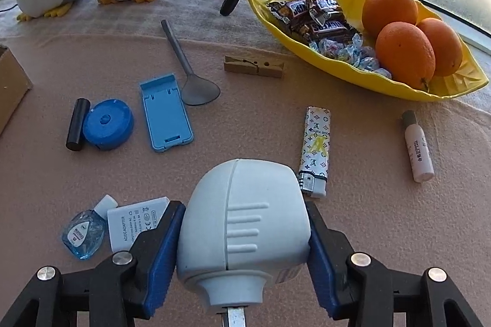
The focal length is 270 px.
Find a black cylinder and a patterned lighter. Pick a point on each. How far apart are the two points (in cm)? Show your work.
Black cylinder: pixel (77, 125), depth ≈ 22.0 cm
Patterned lighter: pixel (316, 149), depth ≈ 21.5 cm
Gap in the image plane ≈ 21.6 cm
Depth gap = 22.0 - 21.5 = 0.5 cm
Total distance = √(gap in the image plane² + depth gap²) = √(21.6² + 0.5²) = 21.6 cm
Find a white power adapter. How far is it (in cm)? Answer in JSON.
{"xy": [133, 221], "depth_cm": 17.0}
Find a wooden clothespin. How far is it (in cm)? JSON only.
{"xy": [253, 66], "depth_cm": 26.1}
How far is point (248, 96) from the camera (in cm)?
25.6
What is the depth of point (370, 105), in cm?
25.3
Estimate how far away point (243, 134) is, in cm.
23.3
